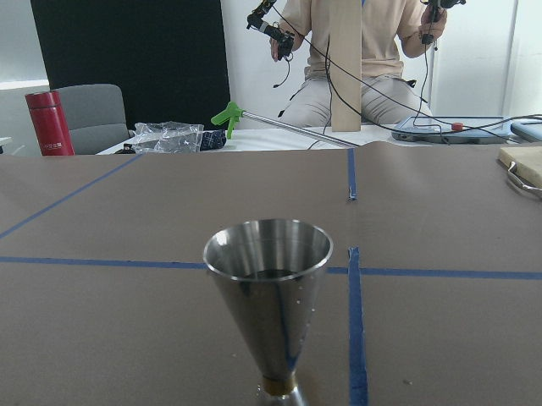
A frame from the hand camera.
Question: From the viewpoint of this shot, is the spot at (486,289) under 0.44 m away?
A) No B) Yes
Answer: B)

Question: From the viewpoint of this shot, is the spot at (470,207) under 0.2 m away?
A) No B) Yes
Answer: A)

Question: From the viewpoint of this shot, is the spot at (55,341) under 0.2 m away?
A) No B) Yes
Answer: A)

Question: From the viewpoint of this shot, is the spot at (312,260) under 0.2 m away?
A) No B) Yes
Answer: B)

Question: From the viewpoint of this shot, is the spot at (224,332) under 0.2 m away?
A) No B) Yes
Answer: A)

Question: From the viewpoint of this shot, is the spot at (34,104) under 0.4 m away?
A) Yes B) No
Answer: B)

